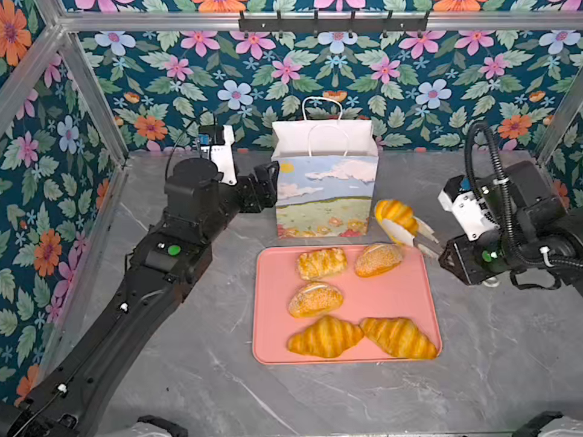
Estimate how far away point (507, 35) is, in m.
0.99
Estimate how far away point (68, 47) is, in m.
0.98
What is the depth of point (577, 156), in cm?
113.5
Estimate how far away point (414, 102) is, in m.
1.14
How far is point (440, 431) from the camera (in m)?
0.81
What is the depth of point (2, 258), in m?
0.82
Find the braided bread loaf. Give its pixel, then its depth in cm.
(313, 265), 96.3 cm
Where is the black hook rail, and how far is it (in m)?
(316, 23), 0.923 m
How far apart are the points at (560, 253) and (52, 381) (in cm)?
51.7
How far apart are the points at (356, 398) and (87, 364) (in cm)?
54.7
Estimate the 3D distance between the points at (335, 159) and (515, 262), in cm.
40.8
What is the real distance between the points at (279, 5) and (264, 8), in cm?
3.4
